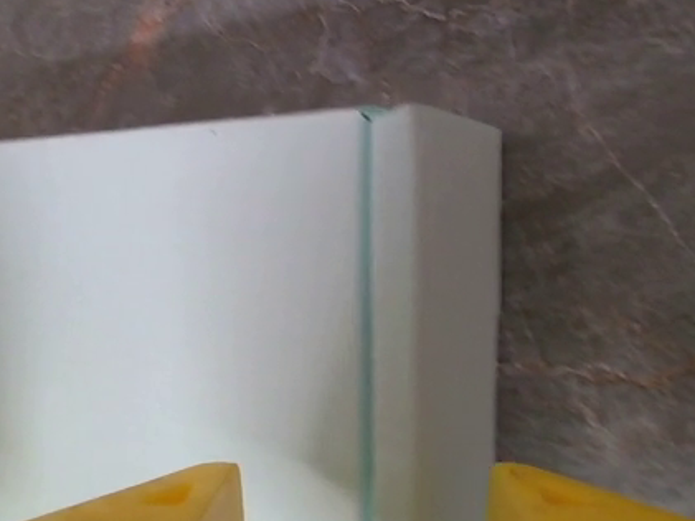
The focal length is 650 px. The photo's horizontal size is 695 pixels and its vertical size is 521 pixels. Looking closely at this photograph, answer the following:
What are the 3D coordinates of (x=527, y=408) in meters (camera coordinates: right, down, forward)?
(0.035, 0.028, 0.124)

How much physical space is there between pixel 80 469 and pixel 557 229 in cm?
11.0

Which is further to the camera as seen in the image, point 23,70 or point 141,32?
point 23,70

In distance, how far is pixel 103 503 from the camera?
7.8cm

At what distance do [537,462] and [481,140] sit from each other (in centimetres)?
6.2

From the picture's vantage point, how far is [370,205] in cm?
9.4

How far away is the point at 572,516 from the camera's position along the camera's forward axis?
0.073 metres

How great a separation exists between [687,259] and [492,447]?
4.9cm

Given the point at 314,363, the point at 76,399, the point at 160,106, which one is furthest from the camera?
the point at 160,106

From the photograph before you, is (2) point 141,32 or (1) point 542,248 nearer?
(1) point 542,248

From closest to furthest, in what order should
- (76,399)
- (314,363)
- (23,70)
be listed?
(314,363), (76,399), (23,70)

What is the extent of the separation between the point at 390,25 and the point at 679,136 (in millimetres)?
61

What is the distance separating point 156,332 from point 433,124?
0.065 metres

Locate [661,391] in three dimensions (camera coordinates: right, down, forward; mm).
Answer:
(54, 23, 110)

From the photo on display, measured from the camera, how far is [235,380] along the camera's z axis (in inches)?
4.37

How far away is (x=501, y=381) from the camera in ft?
0.414

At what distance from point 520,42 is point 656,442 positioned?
76 mm

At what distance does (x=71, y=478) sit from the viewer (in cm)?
14.2

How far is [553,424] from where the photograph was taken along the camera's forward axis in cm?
12.1

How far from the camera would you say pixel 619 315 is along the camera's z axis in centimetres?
11.2

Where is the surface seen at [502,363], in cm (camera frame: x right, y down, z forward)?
(3.0, 2.0, 12.6)

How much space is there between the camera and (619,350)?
113mm
